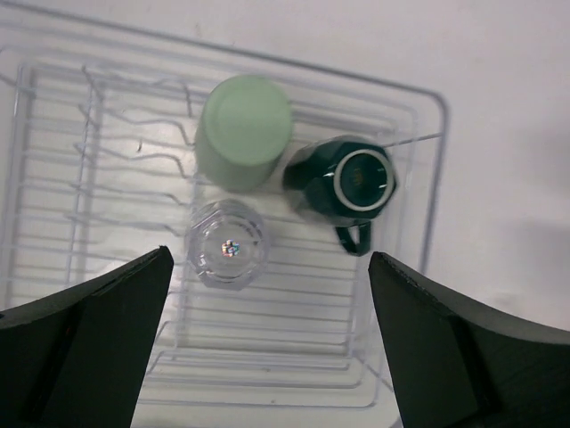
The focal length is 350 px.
> Of the pale green tumbler and the dish rack at (103, 98), which one is closer to the gripper's fingertips?
pale green tumbler
> Is the dark teal mug located right or left of the gripper in the camera view?
right
